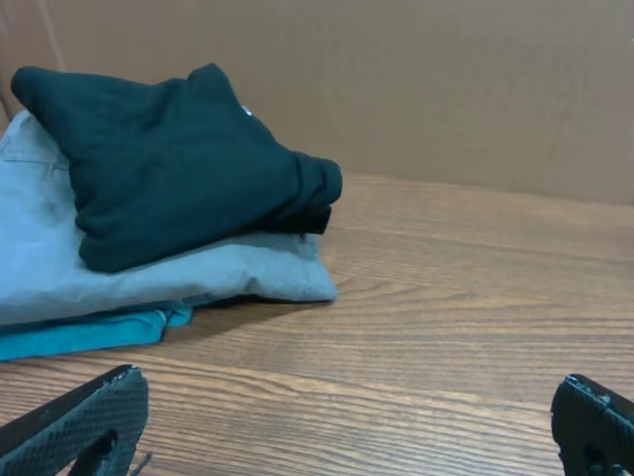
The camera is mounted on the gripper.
Let me check the distance from pixel (410, 111) to pixel (50, 380). In centimetres, please. Roughly 47.2 centimetres in a straight line.
Okay, pixel (534, 314) versus pixel (410, 111): which one's closer to the camera? Pixel (534, 314) is closer.
From where the camera sits, does pixel (82, 85) lie nearer than pixel (50, 380)? no
